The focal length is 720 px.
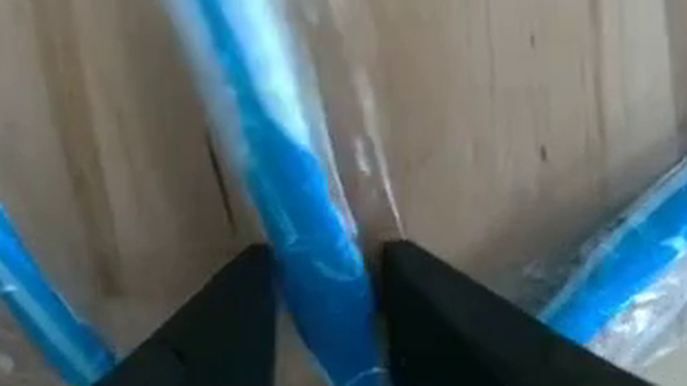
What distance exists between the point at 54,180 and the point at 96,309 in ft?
0.066

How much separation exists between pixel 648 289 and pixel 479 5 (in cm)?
5.2

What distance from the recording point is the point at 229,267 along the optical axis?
9.3 centimetres

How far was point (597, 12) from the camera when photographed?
110 millimetres

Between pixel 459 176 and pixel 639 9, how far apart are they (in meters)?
0.037

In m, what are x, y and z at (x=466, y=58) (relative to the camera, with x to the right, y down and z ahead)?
(0.018, -0.020, 0.108)

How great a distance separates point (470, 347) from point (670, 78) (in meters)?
0.064

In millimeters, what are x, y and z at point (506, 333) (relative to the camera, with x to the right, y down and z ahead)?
(16, 14, 76)

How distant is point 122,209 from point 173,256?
0.40 inches

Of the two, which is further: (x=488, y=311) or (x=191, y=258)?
(x=191, y=258)

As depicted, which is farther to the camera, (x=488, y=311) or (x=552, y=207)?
(x=552, y=207)

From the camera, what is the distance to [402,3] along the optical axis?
0.105m

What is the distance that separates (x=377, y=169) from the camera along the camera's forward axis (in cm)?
10.9

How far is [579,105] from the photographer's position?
0.112m

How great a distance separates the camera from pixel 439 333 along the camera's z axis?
0.081 meters

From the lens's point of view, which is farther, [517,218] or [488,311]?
[517,218]

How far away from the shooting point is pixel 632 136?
0.114 metres

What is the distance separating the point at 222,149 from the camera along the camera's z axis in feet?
0.324

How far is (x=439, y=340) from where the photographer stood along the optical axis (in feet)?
0.266

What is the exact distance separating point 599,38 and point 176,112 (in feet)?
0.210

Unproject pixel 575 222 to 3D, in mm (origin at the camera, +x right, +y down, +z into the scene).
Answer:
(35, 4, 115)
